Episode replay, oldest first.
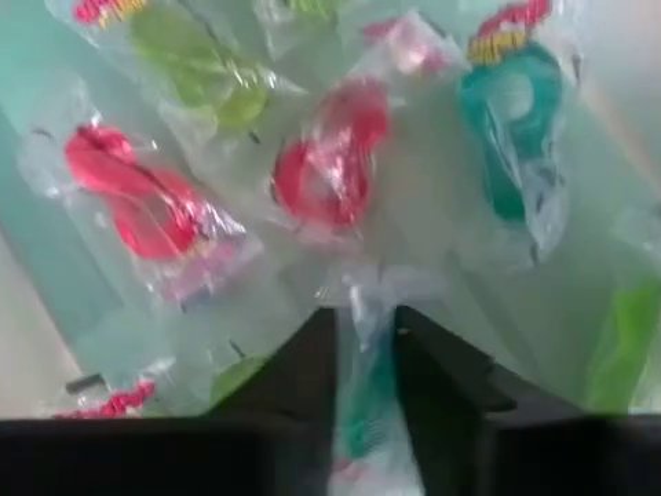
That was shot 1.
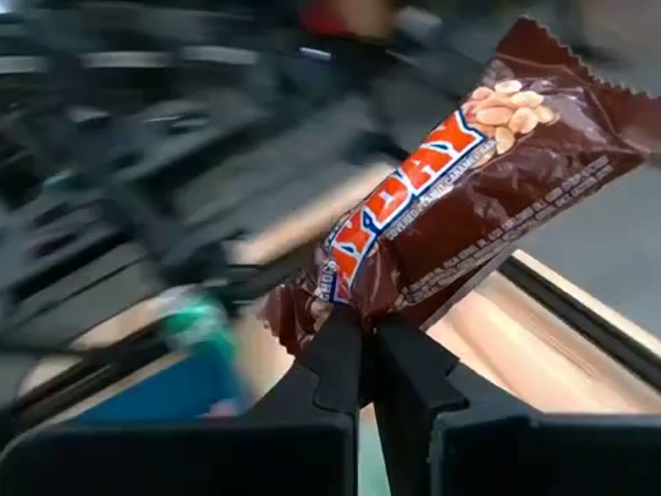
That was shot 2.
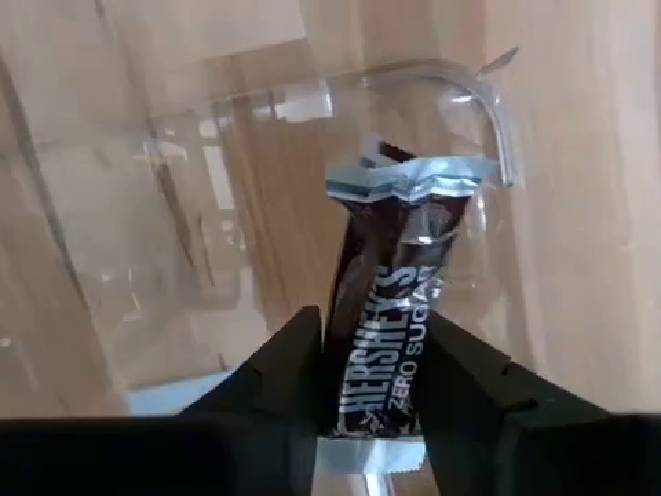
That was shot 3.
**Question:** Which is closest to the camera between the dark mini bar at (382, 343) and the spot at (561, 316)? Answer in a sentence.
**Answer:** Looking at the dark mini bar at (382, 343) and the spot at (561, 316), the camera sits closer to the dark mini bar at (382, 343).

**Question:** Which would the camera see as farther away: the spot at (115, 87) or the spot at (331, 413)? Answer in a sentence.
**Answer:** In this photo, of the spot at (115, 87) and the spot at (331, 413), the more distant one is the spot at (115, 87).

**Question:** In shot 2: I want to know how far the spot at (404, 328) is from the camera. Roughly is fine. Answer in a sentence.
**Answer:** The camera is separated from the spot at (404, 328) by 0.09 m.

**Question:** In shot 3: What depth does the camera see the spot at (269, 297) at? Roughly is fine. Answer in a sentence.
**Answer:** The distance between the lens and the spot at (269, 297) is 0.14 m.

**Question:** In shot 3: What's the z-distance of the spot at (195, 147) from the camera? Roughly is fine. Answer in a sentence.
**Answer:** The spot at (195, 147) is at a depth of 0.13 m.

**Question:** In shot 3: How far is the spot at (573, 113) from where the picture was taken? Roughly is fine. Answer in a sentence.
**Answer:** Along the camera's viewing axis, the spot at (573, 113) is 0.13 m out.

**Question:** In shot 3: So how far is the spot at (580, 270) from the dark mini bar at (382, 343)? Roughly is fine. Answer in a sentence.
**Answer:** The distance from the spot at (580, 270) to the dark mini bar at (382, 343) is 0.09 m.

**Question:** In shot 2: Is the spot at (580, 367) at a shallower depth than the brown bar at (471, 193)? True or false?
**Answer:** False

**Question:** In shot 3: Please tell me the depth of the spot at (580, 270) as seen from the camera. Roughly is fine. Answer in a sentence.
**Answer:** Measured from the camera, the spot at (580, 270) is 0.14 m away.

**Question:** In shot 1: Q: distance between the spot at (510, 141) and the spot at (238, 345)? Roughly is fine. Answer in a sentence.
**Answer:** The spot at (510, 141) and the spot at (238, 345) are 0.09 m apart.

